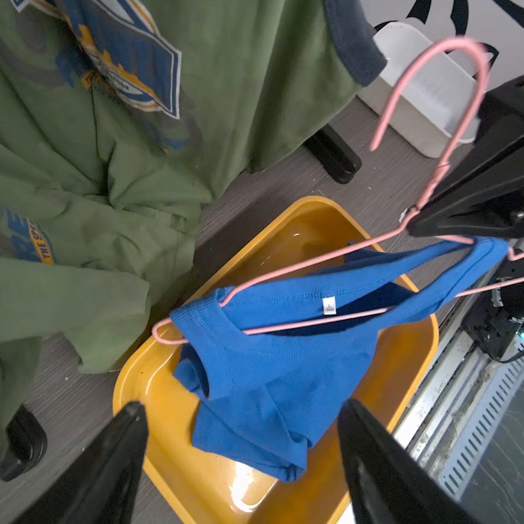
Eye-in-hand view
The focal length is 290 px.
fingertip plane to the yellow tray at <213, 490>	118 mm
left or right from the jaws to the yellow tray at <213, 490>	Left
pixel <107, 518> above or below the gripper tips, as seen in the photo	Below
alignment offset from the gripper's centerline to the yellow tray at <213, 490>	27 mm left, 284 mm down
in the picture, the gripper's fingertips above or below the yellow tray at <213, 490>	Above
